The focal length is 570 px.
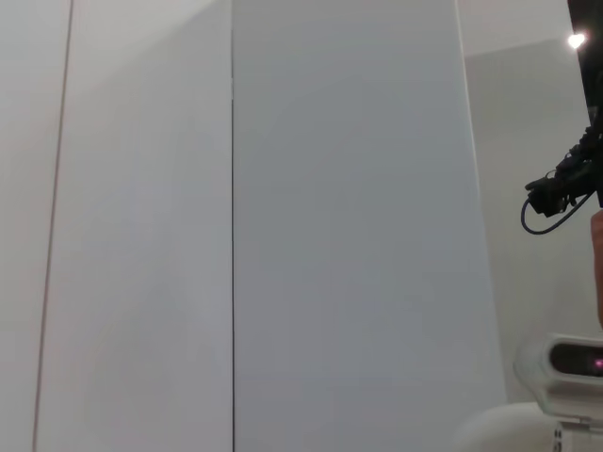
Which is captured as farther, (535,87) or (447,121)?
(535,87)

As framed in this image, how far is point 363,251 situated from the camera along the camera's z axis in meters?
0.821

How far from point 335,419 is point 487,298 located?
259mm

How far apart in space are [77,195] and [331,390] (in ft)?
1.387

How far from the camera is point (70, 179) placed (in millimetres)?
592

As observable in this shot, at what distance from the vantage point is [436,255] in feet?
2.587

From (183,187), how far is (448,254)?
0.373 m

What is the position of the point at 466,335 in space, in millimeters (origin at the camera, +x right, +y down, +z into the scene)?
(224, 140, 754)

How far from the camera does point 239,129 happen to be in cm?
92.9

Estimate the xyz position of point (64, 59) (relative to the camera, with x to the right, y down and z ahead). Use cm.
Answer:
(-24.4, -17.9, 61.3)

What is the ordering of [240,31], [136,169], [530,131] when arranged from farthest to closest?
[530,131] > [240,31] > [136,169]

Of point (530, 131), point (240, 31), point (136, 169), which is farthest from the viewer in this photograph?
point (530, 131)

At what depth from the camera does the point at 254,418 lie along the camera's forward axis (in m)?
0.813

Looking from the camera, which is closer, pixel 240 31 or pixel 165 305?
pixel 165 305

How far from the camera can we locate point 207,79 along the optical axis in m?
0.887

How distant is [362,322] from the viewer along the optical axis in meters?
0.799

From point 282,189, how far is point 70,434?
0.467 m

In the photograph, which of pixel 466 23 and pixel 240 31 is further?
pixel 466 23

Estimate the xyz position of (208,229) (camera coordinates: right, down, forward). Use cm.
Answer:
(-12.4, 0.1, 82.5)

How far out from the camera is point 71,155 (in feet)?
1.964

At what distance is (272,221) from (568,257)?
1000 mm

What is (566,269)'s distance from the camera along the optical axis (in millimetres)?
1522

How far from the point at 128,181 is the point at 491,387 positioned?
1.696 feet
